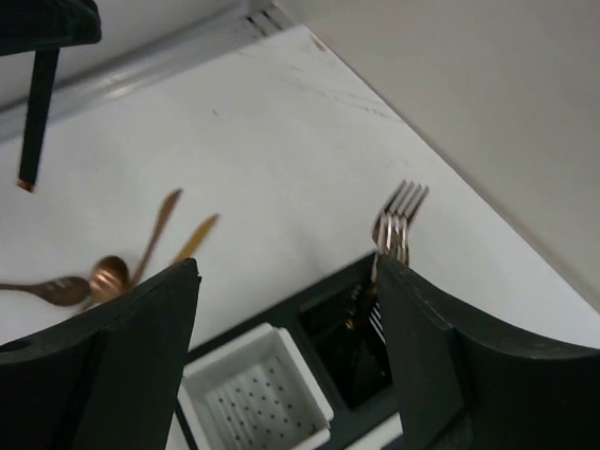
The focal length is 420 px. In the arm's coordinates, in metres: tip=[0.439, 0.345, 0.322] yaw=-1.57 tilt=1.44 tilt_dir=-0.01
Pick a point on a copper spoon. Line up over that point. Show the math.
Copper spoon: pixel (65, 291)
Where the gripper would land: (270, 394)
Gap right in the image: about -0.216 m
Gap up in the image: about 0.101 m
Image right, in the arm's axes = (cos(yaw), sin(yaw)) = (cos(-1.57), sin(-1.57)) = (0.001, -1.000)
Image up, in the arm's axes = (-sin(yaw), cos(yaw)) = (1.000, 0.001)
Move = gap right * image right + gap up * image up = -0.216 * (0.001, -1.000) + 0.101 * (1.000, 0.001) = (0.101, 0.216) m
Target = tip + move = (0.439, 0.345) + (0.101, 0.216) = (0.540, 0.561) m
Length of the move = sqrt(0.101^2 + 0.216^2) = 0.238 m
Lined up before moving (within 0.02 m)? 0.238 >= 0.02, so no
